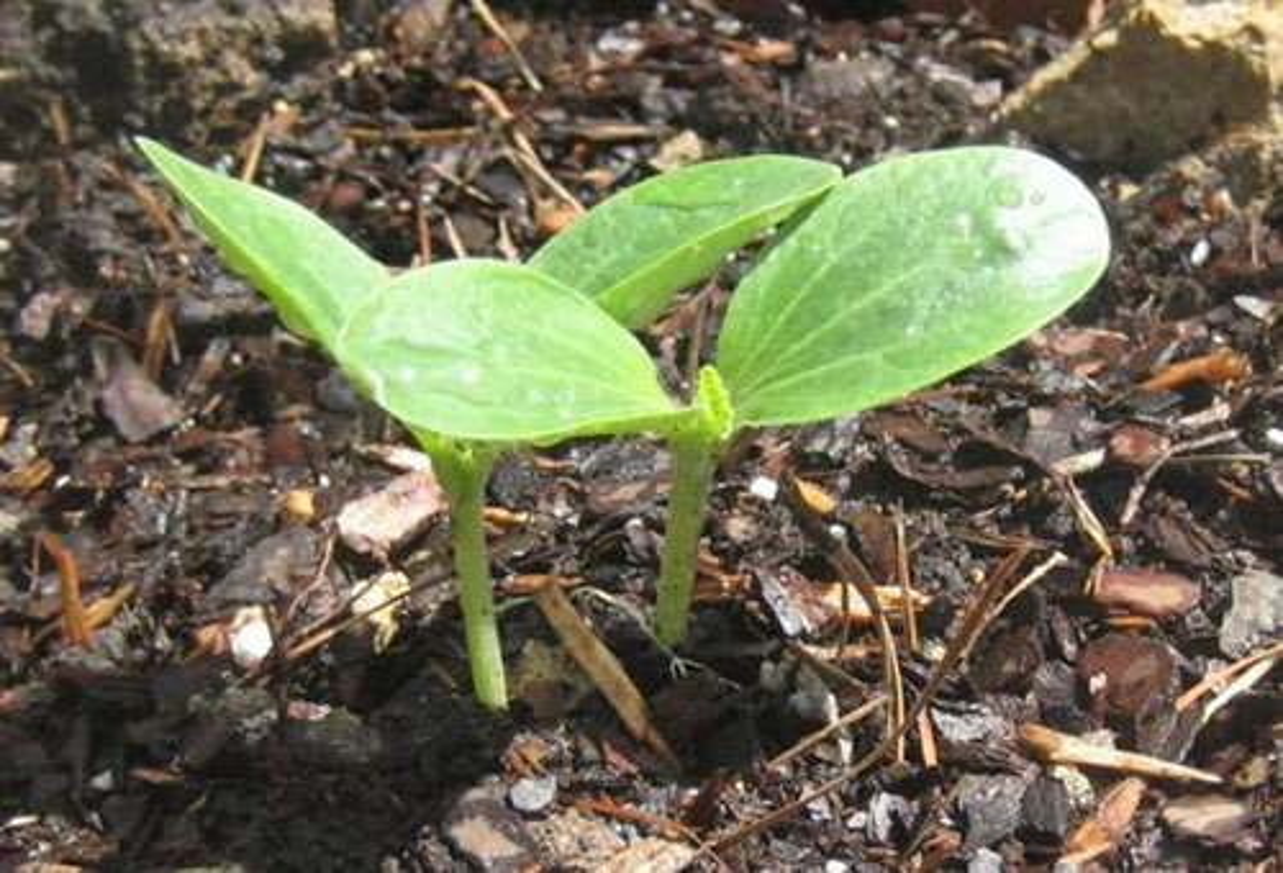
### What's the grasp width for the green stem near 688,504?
Around 0.5cm.

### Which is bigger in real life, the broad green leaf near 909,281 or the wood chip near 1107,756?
The broad green leaf.

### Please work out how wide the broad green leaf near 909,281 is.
Around 2.6cm.

